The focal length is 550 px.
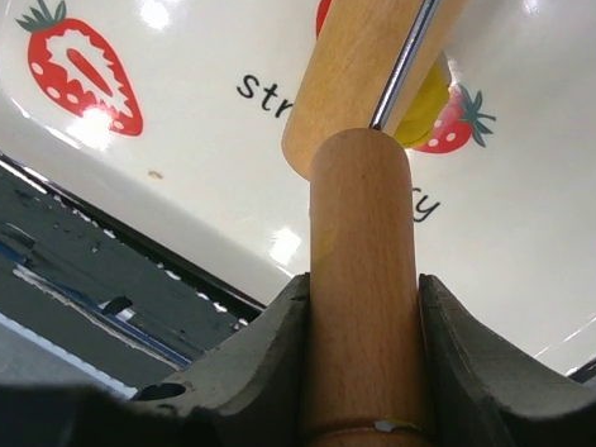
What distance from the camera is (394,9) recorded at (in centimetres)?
16.2

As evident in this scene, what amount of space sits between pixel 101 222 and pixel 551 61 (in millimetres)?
245

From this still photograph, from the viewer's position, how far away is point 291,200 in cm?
27.6

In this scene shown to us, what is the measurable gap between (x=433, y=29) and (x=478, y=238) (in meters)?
0.125

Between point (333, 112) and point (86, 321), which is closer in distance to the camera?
point (333, 112)

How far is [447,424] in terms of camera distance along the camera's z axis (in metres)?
0.075

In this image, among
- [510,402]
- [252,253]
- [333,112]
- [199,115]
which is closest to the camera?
[510,402]

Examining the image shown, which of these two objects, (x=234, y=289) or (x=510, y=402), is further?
(x=234, y=289)

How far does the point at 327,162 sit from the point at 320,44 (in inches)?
2.24

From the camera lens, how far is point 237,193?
281 millimetres

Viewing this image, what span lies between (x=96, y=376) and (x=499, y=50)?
339 mm

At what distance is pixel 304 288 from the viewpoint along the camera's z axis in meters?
0.131

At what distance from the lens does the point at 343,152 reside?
0.486 feet

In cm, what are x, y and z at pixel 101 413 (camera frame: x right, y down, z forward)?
(-1.2, 1.2, 3.5)

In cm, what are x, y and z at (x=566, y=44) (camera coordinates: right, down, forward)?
(10.4, -6.9, 19.9)

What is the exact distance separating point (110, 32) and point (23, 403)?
0.241m

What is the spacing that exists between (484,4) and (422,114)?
4.8 centimetres

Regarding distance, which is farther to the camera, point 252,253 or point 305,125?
point 252,253

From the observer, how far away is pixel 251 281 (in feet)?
1.024

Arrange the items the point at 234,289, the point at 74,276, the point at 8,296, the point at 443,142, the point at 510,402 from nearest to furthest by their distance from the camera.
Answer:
the point at 510,402
the point at 443,142
the point at 234,289
the point at 74,276
the point at 8,296

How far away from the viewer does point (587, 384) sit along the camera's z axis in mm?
296

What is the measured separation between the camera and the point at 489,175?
0.239 m

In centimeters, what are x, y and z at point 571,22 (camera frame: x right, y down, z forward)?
(10.4, -7.7, 19.5)
